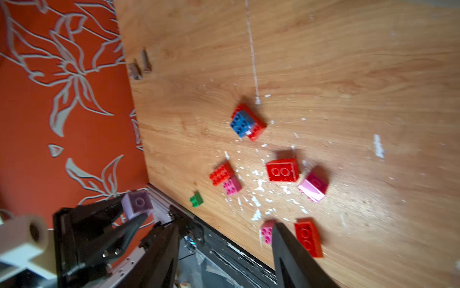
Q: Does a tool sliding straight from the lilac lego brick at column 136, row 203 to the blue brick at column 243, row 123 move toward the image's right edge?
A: yes
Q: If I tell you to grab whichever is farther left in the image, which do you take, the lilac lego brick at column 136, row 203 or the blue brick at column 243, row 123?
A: the lilac lego brick
